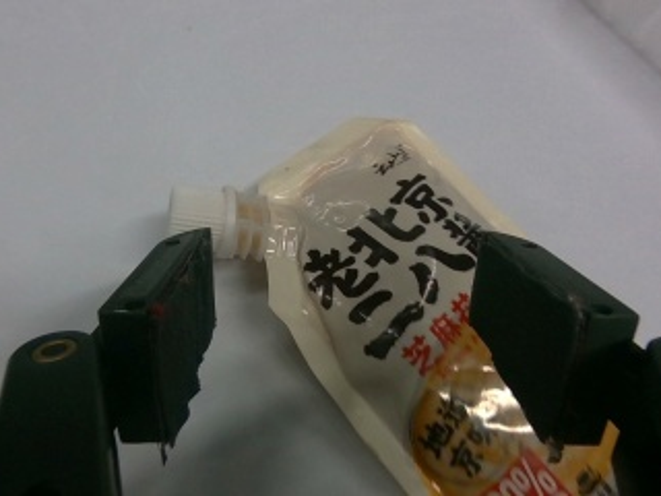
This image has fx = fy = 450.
Give the pixel coordinates of the white cap.
Answer: (x=199, y=209)
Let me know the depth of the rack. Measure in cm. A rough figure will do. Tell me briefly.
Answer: I can't spot any rack.
